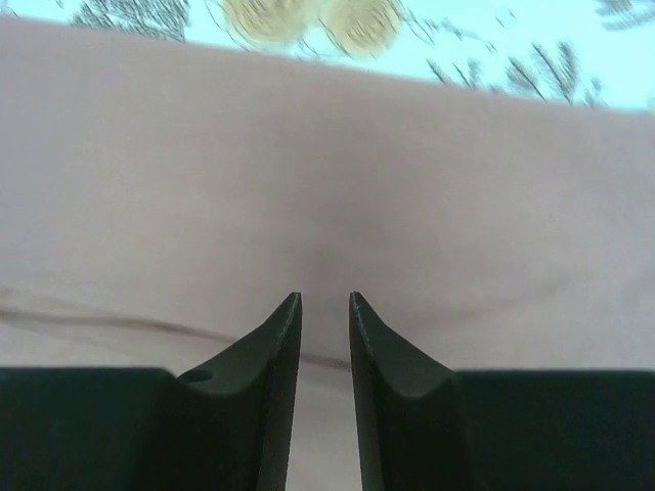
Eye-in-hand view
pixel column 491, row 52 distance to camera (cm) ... 15.7
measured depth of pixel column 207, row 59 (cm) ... 17.0
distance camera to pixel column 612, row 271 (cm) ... 16.3
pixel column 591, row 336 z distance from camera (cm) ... 16.7
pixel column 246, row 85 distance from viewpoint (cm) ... 16.9
